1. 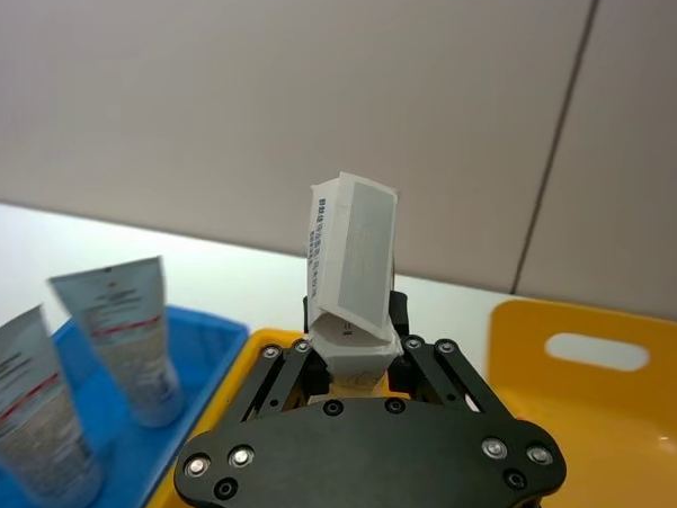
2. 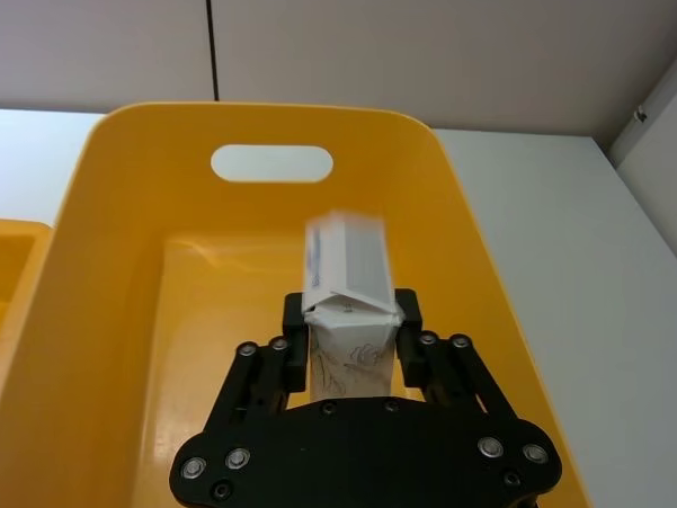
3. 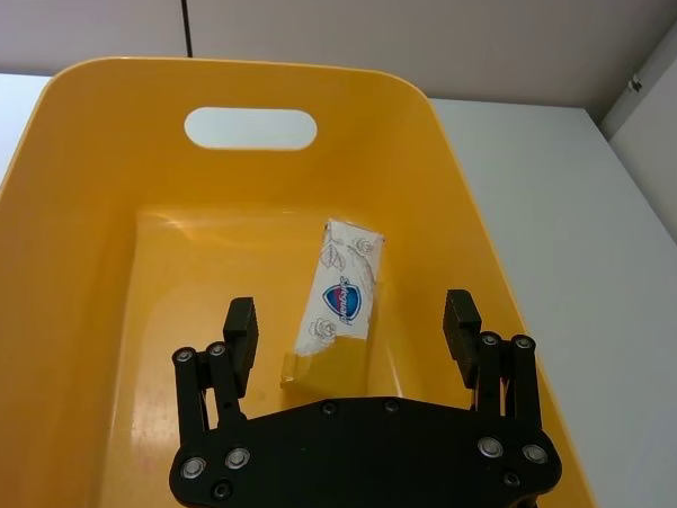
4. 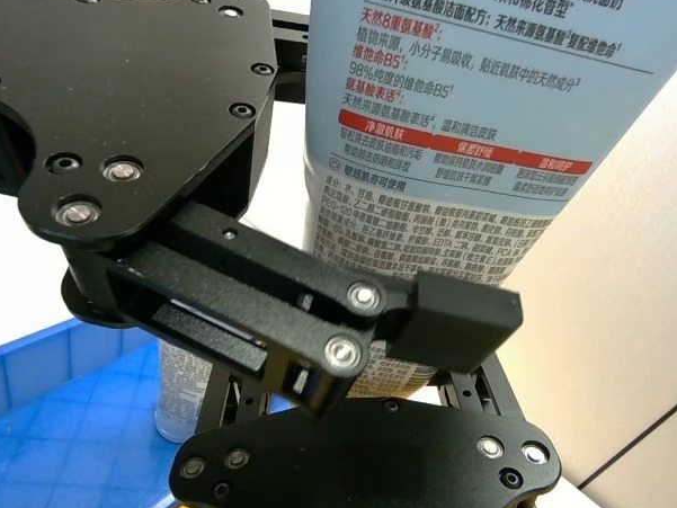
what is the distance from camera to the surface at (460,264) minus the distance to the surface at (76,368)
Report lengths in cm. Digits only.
-27.6
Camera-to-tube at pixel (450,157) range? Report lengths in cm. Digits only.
9.0
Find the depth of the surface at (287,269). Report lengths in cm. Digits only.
7.5
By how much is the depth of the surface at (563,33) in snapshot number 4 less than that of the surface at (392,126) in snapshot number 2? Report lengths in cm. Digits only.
20.2
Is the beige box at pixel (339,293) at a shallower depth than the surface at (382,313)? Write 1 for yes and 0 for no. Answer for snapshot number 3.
1
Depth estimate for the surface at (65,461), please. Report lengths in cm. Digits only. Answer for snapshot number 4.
33.4
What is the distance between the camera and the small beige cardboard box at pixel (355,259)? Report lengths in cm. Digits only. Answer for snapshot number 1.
15.2
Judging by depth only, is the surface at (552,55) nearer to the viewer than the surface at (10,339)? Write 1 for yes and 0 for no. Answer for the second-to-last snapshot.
0
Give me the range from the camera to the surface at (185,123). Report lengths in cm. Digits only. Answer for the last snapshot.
7.9
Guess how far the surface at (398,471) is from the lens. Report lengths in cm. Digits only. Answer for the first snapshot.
10.2
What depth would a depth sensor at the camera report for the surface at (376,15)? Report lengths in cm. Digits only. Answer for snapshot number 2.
34.8
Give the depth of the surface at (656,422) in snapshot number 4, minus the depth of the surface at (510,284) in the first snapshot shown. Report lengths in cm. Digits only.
-13.5
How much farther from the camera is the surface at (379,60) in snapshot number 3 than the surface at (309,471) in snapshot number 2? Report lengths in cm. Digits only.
28.4
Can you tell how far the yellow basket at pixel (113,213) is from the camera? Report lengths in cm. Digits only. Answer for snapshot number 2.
25.5
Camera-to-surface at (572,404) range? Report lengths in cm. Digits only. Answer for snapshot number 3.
27.5
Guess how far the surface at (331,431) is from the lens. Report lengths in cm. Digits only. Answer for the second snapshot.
11.4
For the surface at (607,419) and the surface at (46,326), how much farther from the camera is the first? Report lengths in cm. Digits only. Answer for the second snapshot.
11.0
